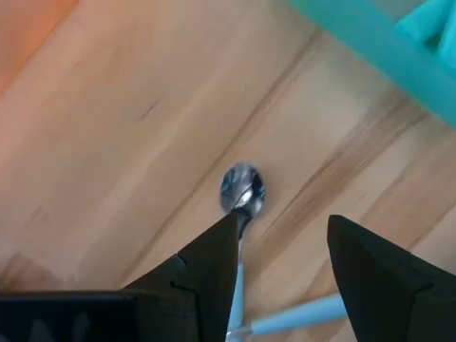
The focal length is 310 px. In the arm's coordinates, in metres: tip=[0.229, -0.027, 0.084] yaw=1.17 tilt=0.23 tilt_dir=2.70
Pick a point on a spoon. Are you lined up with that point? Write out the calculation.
Spoon: at (241, 188)
Where the gripper would land: (271, 186)
Offset right in the image ≈ -0.018 m
Offset up in the image ≈ 0.000 m
Image right, in the arm's axes = (cos(yaw), sin(yaw)) = (cos(1.17), sin(1.17)) = (0.390, 0.921)
Image up, in the arm's axes = (-sin(yaw), cos(yaw)) = (-0.921, 0.390)
Move = offset right * image right + offset up * image up = -0.018 * (0.390, 0.921) + 0.000 * (-0.921, 0.390) = (-0.007, -0.017) m
Goal = tip + move = (0.229, -0.027) + (-0.007, -0.017) = (0.222, -0.044) m
Distance to move = sqrt((-0.007)^2 + (-0.017)^2) = 0.018 m
Lined up (within 0.02 m)? 0.018 < 0.02, so yes
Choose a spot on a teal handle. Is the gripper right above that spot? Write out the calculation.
Teal handle: at (322, 310)
Where the gripper would land: (271, 186)
Offset right in the image ≈ 0.035 m
Offset up in the image ≈ -0.084 m
Image right, in the arm's axes = (cos(yaw), sin(yaw)) = (cos(1.17), sin(1.17)) = (0.390, 0.921)
Image up, in the arm's axes = (-sin(yaw), cos(yaw)) = (-0.921, 0.390)
Move = offset right * image right + offset up * image up = 0.035 * (0.390, 0.921) + (-0.084) * (-0.921, 0.390) = (0.091, -0.001) m
Goal = tip + move = (0.229, -0.027) + (0.091, -0.001) = (0.320, -0.028) m
Distance to move = sqrt(0.091^2 + (-0.001)^2) = 0.091 m
Lined up (within 0.02 m)? 0.091 >= 0.02, so no
